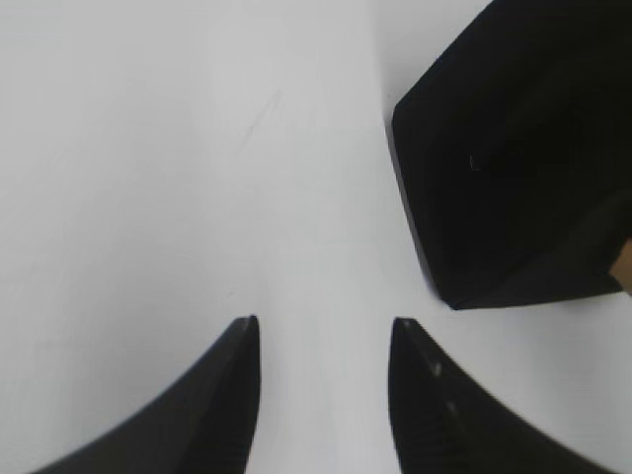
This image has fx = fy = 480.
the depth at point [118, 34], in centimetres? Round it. 34
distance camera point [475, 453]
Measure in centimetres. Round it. 7
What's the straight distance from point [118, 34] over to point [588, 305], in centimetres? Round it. 36
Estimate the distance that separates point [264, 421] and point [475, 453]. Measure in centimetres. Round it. 22
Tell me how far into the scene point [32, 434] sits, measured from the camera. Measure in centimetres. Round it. 25
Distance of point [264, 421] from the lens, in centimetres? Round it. 26
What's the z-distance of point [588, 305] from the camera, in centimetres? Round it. 31
